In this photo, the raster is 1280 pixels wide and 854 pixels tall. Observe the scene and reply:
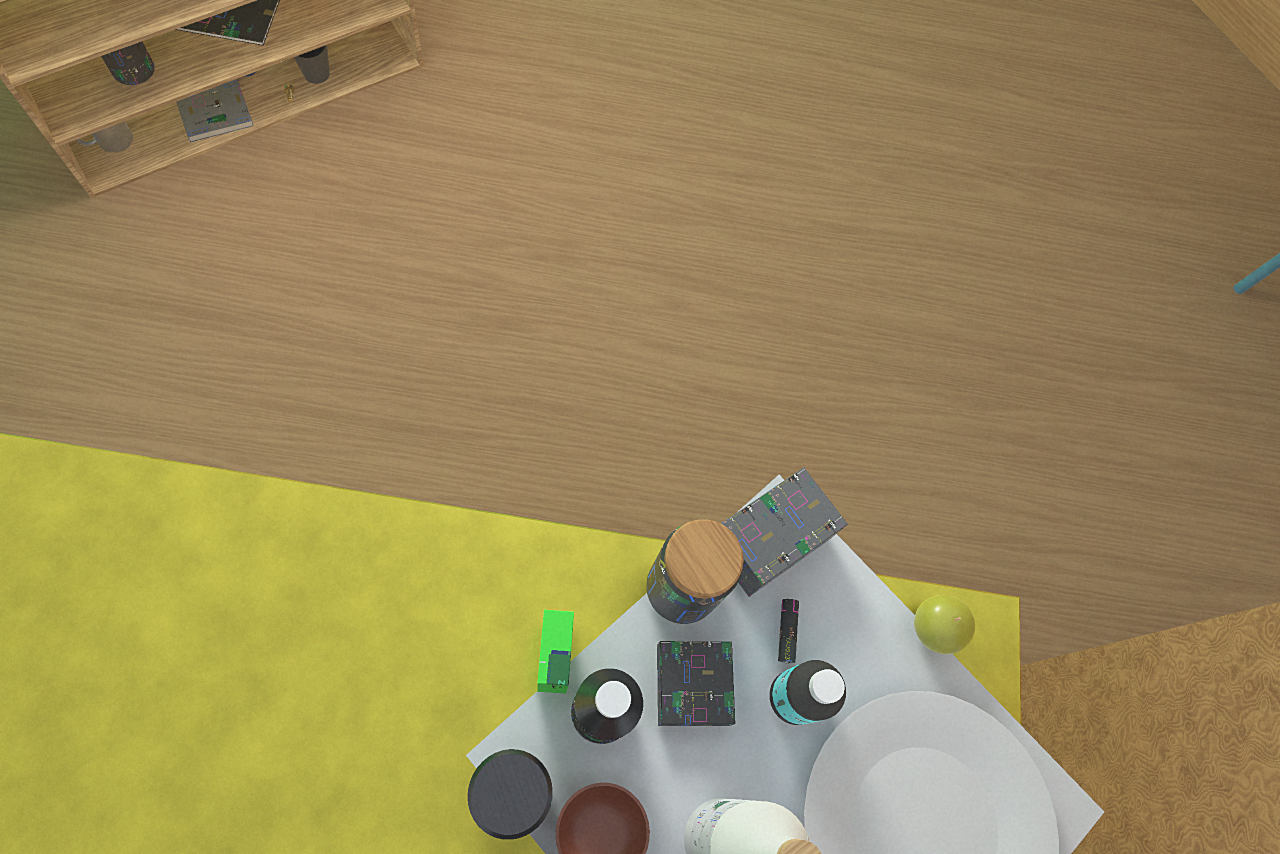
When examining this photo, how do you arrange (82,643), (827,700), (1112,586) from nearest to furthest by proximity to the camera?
(827,700), (82,643), (1112,586)

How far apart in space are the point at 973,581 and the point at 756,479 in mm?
514

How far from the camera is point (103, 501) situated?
979mm

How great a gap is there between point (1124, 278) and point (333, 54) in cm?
205.0

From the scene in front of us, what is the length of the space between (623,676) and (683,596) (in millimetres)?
91

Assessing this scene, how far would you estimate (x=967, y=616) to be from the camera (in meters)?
0.974

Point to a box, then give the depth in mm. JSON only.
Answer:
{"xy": [695, 683], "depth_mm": 946}

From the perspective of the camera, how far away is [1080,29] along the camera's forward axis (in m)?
2.631

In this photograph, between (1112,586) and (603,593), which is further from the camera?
(1112,586)

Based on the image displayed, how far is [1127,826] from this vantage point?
1146 mm

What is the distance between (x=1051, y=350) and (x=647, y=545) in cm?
159.9

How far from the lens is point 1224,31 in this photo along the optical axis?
105.52 inches

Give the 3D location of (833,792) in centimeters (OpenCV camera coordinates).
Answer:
(19.4, 36.6, 93.9)

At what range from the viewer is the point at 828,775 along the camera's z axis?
941 mm

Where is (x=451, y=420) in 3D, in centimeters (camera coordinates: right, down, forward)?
(-40.8, -1.4, 202.7)

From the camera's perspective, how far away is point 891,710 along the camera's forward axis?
96.9 centimetres

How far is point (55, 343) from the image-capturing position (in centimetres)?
199.6

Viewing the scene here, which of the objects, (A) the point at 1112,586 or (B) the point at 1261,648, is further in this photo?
(A) the point at 1112,586
